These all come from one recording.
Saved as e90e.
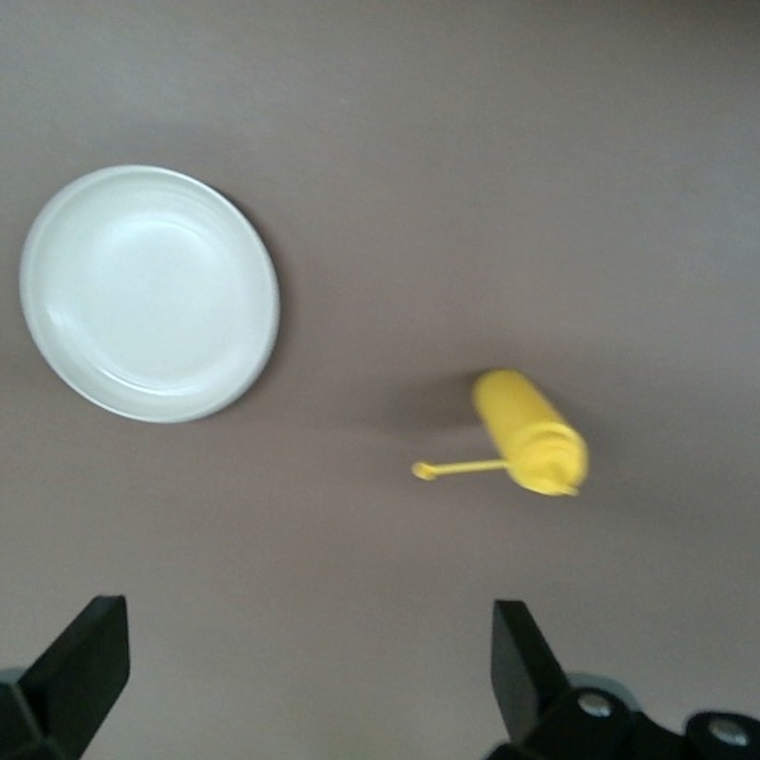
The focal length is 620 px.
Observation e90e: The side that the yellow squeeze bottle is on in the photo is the right.
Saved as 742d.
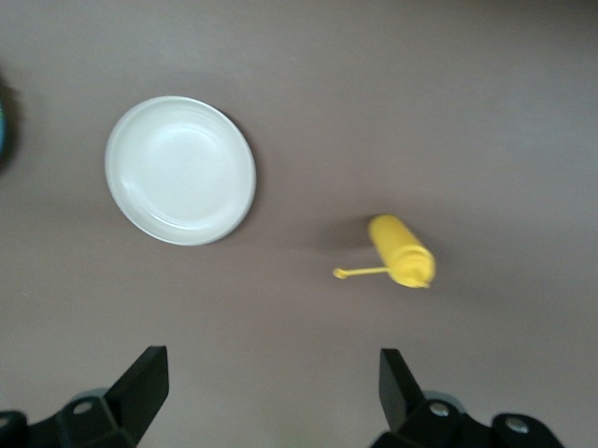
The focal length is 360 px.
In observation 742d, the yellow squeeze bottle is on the right.
